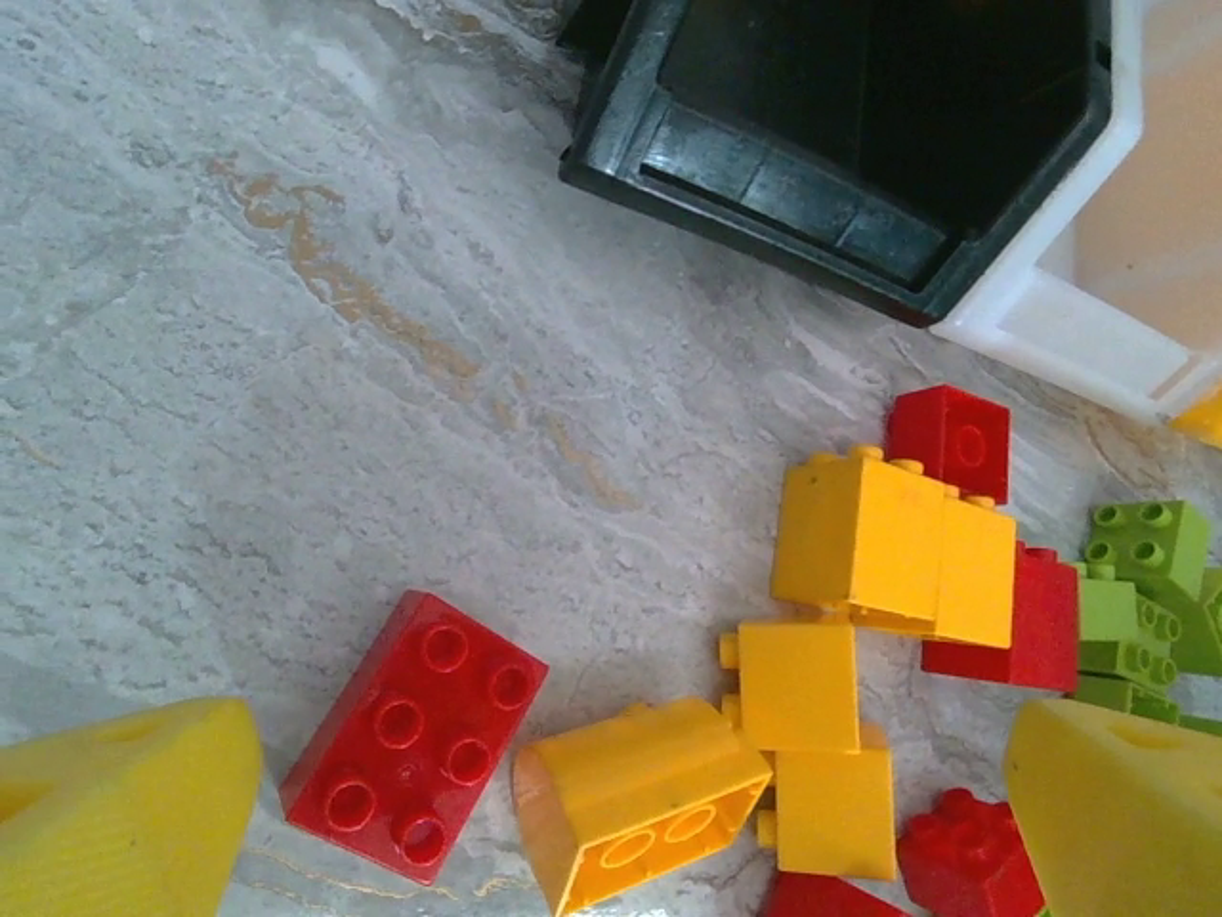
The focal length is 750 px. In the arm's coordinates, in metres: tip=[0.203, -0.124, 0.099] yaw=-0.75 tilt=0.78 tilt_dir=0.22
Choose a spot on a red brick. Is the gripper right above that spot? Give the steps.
Red brick: pixel (417, 732)
Where the gripper would land: (466, 683)
Offset right in the picture ≈ -0.010 m
Offset up in the picture ≈ -0.008 m
Picture right, in the arm's axes = (cos(yaw), sin(yaw)) = (cos(-0.75), sin(-0.75)) = (0.732, -0.682)
Picture up, in the arm's axes = (-sin(yaw), cos(yaw)) = (0.682, 0.732)
Move = offset right × picture right + offset up × picture up = -0.010 × (0.732, -0.682) + (-0.008) × (0.682, 0.732) = (-0.013, 0.001) m
Goal = tip + move = (0.203, -0.124) + (-0.013, 0.001) = (0.190, -0.123) m
Distance to move = √((-0.013)² + 0.001²) = 0.013 m
Lined up (within 0.02 m)? 0.013 < 0.02, so yes
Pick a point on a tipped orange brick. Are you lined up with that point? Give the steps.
Tipped orange brick: pixel (640, 799)
Where the gripper would land: (466, 683)
Offset right in the picture ≈ 0.033 m
Offset up in the picture ≈ -0.024 m
Picture right, in the arm's axes = (cos(yaw), sin(yaw)) = (cos(-0.75), sin(-0.75)) = (0.732, -0.682)
Picture up, in the arm's axes = (-sin(yaw), cos(yaw)) = (0.682, 0.732)
Move = offset right × picture right + offset up × picture up = 0.033 × (0.732, -0.682) + (-0.024) × (0.682, 0.732) = (0.008, -0.040) m
Goal = tip + move = (0.203, -0.124) + (0.008, -0.040) = (0.211, -0.164) m
Distance to move = √(0.008² + (-0.040)²) = 0.041 m
Lined up (within 0.02 m)? 0.041 ≥ 0.02, so no
